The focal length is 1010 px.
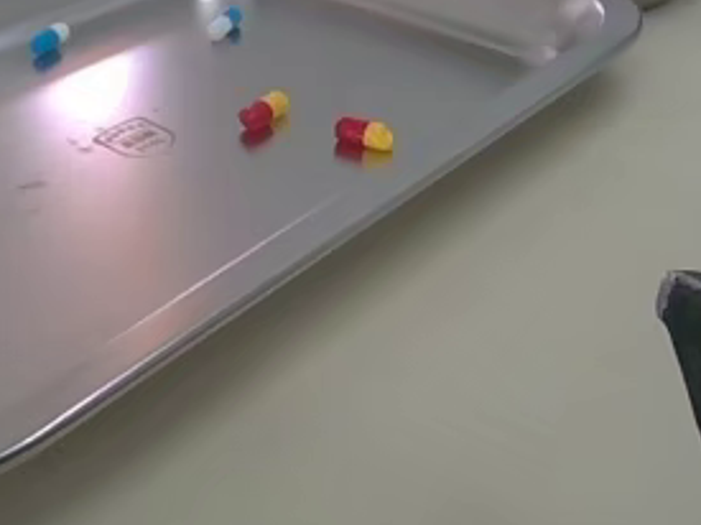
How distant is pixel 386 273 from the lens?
242mm

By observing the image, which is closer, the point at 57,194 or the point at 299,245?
the point at 299,245

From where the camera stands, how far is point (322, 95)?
0.32 m

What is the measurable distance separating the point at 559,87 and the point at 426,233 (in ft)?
0.20

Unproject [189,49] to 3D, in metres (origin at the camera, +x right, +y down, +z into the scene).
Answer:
(-0.056, -0.075, 0.344)

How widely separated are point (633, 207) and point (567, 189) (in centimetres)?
1.7

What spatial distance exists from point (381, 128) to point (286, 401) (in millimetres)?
107

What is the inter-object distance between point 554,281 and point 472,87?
4.03 inches

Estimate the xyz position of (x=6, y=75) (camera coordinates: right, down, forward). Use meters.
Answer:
(-0.114, -0.062, 0.321)

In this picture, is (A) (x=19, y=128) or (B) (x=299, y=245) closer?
(B) (x=299, y=245)

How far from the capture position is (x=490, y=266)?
246mm

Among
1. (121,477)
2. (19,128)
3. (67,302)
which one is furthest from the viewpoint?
(19,128)

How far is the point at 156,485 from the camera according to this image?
0.19 metres

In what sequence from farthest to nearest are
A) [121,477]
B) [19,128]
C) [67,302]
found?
[19,128], [67,302], [121,477]

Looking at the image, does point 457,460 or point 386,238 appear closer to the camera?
point 457,460

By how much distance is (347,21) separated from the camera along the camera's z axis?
0.37 meters

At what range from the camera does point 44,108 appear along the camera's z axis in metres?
0.30

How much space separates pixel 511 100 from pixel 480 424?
0.10m

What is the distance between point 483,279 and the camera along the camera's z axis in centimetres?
24.2

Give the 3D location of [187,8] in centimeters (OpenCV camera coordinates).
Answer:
(-6.2, -9.7, 37.5)

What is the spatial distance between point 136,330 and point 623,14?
0.20m

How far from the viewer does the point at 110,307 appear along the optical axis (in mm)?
226

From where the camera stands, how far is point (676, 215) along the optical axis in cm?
26.8
